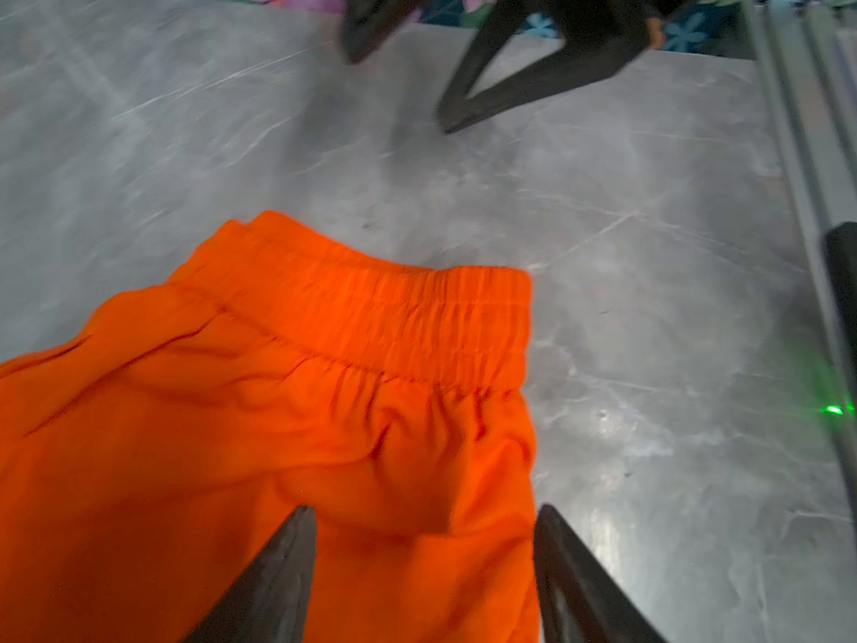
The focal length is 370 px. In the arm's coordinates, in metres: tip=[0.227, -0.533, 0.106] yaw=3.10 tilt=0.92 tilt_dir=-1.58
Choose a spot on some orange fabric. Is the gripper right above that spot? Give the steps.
Orange fabric: pixel (316, 374)
Going straight down, the gripper lands at: (427, 523)
Offset right in the image: about -0.051 m
Offset up in the image: about 0.057 m
Image right, in the arm's axes = (cos(yaw), sin(yaw)) = (cos(3.10), sin(3.10)) = (-0.999, 0.042)
Image up, in the arm's axes = (-sin(yaw), cos(yaw)) = (-0.042, -0.999)
Move = offset right * image right + offset up * image up = -0.051 * (-0.999, 0.042) + 0.057 * (-0.042, -0.999) = (0.049, -0.059) m
Target = tip + move = (0.227, -0.533) + (0.049, -0.059) = (0.276, -0.592) m
Length of the move = sqrt(0.049^2 + (-0.059)^2) = 0.077 m
Lined up (within 0.02 m)? 0.077 >= 0.02, so no
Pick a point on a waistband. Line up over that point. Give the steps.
Waistband: pixel (437, 326)
Going straight down, the gripper lands at: (427, 523)
Offset right in the image: about 0.005 m
Offset up in the image: about 0.072 m
Image right, in the arm's axes = (cos(yaw), sin(yaw)) = (cos(3.10), sin(3.10)) = (-0.999, 0.042)
Image up, in the arm's axes = (-sin(yaw), cos(yaw)) = (-0.042, -0.999)
Move = offset right * image right + offset up * image up = 0.005 * (-0.999, 0.042) + 0.072 * (-0.042, -0.999) = (-0.008, -0.072) m
Target = tip + move = (0.227, -0.533) + (-0.008, -0.072) = (0.219, -0.605) m
Length of the move = sqrt((-0.008)^2 + (-0.072)^2) = 0.072 m
Lined up before the move (within 0.02 m)? 0.072 >= 0.02, so no
